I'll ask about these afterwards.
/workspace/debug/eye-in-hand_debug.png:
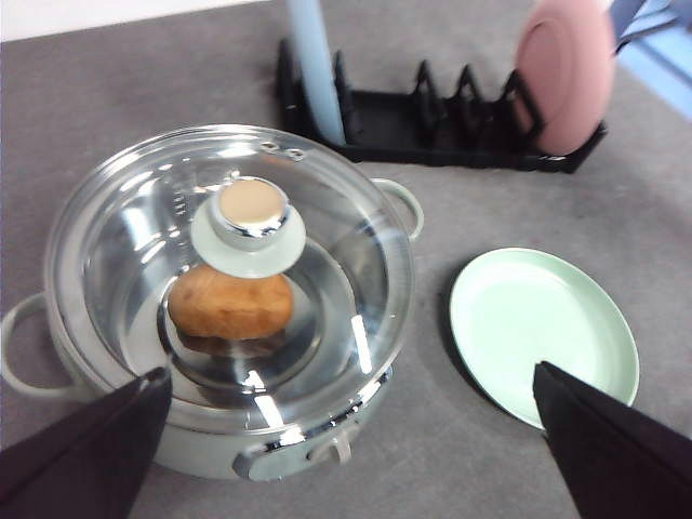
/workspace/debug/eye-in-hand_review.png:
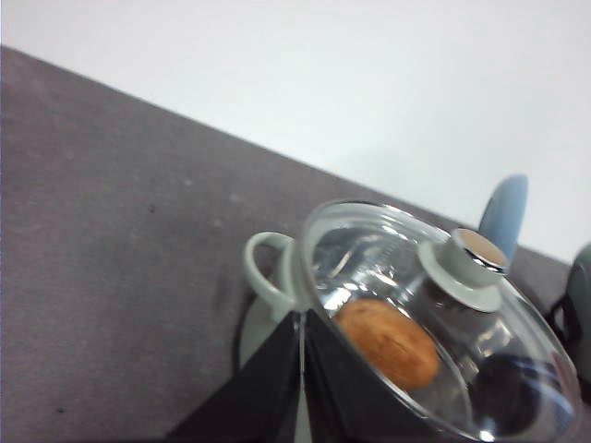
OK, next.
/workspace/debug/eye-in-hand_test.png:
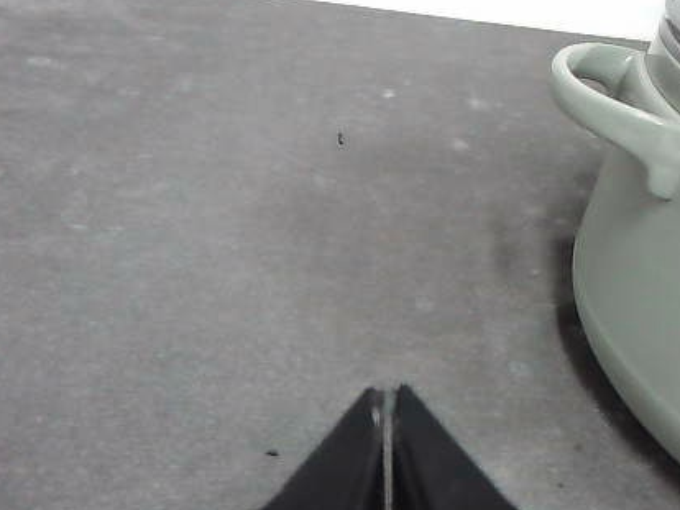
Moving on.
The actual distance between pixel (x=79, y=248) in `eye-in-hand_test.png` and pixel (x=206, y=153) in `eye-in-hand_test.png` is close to 0.111m.
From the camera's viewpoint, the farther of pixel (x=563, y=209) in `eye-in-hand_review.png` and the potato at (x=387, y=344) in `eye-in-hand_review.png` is pixel (x=563, y=209) in `eye-in-hand_review.png`.
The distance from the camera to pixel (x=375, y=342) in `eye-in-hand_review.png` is 0.345m.
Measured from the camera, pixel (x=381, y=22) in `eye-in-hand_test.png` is 0.688m away.
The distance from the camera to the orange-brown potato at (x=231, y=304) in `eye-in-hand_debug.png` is 0.362m.
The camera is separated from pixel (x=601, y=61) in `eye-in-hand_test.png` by 0.276m.
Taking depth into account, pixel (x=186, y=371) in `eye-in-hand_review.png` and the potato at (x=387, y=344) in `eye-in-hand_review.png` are 0.167m apart.
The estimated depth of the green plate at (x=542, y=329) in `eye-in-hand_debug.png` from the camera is 0.528m.
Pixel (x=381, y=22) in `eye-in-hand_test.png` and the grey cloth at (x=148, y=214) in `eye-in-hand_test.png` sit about 0.386m from each other.
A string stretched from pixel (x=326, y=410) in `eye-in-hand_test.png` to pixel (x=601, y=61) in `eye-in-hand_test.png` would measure 0.169m.
